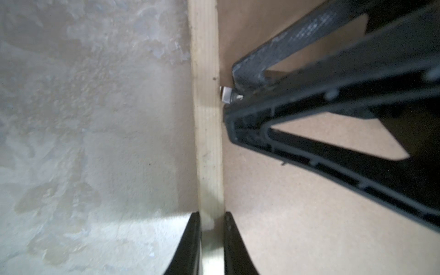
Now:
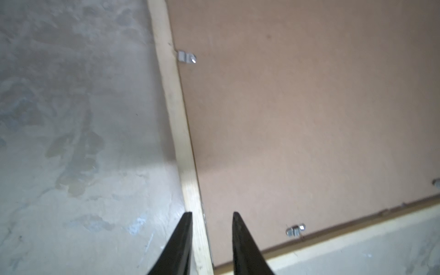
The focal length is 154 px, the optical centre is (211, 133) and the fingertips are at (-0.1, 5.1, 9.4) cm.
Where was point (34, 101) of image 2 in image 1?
[3, 133]
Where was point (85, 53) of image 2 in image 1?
[83, 71]
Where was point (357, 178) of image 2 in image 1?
out of view
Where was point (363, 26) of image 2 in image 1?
out of view
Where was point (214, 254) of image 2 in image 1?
out of view
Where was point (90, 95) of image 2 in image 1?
[85, 132]
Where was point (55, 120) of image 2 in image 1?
[32, 163]
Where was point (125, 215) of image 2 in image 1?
out of view
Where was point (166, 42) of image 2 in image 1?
[210, 75]
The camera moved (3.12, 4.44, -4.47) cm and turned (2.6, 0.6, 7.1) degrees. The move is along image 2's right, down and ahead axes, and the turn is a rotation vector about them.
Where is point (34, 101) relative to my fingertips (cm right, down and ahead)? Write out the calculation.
In image 1: (3, 133)
Lens distortion: small
With the camera's turn undone = (3, 133) rotated by (-2.6, -0.6, -7.1) degrees = (-1, 166)
Disparity in y = 166 - 101 = 65 px
Pixels from centre = 166 - 133 = 33 px
Depth = (focal length × move down - pixels from centre × move ahead) / disparity = (154 × 4.44 - 33 × (-4.47)) / 65 = (683.76 - (-147.51)) / 65 = 831.27 / 65 = 12.8 cm
Right of the camera ≈ -14.7 cm
Down from the camera ≈ -2.4 cm
Offset = (right, down, depth) - fingertips = (-14.7, -2.4, 12.8) - (-0.1, 5.1, 9.4) = (-14.6, -7.5, 3.4) cm
Between the fingers? no
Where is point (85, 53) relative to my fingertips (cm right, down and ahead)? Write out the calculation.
In image 1: (83, 71)
Lens distortion: small, but non-square pixels can throw off triangulation
Depth by eye ≈ 13.4 cm
Right of the camera ≈ -10.9 cm
Down from the camera ≈ -6.4 cm
Offset = (right, down, depth) - fingertips = (-10.9, -6.4, 13.4) - (-0.1, 5.1, 9.4) = (-10.8, -11.5, 4.0) cm
Between the fingers? no
